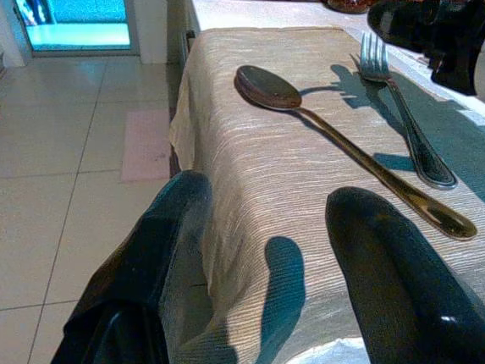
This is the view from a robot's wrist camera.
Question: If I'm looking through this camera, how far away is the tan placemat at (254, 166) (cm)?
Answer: 20.3 centimeters

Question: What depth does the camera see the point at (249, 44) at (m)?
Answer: 0.349 meters

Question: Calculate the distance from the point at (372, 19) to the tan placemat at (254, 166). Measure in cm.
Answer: 12.8 centimeters

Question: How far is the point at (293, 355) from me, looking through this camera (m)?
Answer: 0.203 meters

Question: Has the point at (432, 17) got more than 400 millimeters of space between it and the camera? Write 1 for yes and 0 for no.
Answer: 0

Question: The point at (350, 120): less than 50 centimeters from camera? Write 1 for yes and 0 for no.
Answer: 1

